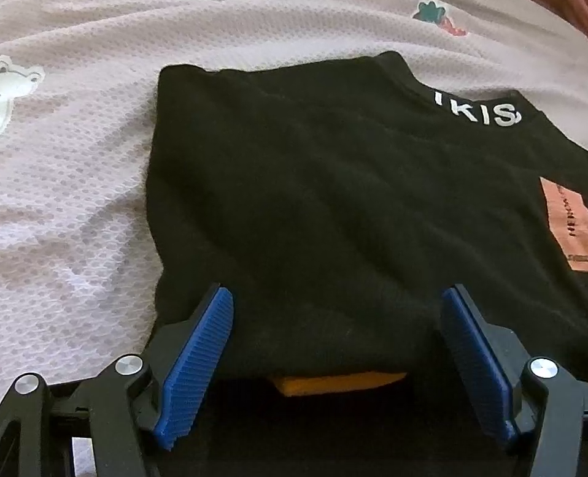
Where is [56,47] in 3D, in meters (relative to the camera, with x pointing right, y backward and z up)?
(-0.165, -0.194, 0.121)

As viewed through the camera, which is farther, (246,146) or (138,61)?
(138,61)

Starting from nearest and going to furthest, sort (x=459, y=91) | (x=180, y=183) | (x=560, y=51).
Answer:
(x=180, y=183), (x=459, y=91), (x=560, y=51)

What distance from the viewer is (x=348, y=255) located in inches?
5.48

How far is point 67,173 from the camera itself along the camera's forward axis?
15.7 cm

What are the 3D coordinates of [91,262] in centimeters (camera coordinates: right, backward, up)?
(-8.4, -14.0, -1.2)

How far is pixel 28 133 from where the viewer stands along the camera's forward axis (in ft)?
0.54

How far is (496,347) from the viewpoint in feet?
0.26

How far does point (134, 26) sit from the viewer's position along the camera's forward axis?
0.21 m

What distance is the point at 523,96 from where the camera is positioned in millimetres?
270

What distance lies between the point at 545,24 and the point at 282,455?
57.3 cm

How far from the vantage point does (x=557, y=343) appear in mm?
134

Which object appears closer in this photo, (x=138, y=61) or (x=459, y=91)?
(x=138, y=61)

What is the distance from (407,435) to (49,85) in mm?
257

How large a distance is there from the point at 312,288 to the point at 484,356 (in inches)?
2.54

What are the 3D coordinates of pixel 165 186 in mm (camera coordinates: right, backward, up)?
(-55, -155, 21)

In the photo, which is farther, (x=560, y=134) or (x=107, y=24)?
(x=560, y=134)

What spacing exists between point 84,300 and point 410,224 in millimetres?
139

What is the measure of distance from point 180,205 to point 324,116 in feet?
0.31

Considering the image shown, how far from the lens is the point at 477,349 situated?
84mm

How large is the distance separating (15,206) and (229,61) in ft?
0.51

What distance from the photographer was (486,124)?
242 mm

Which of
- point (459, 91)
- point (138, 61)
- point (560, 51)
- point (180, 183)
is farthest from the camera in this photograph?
point (560, 51)
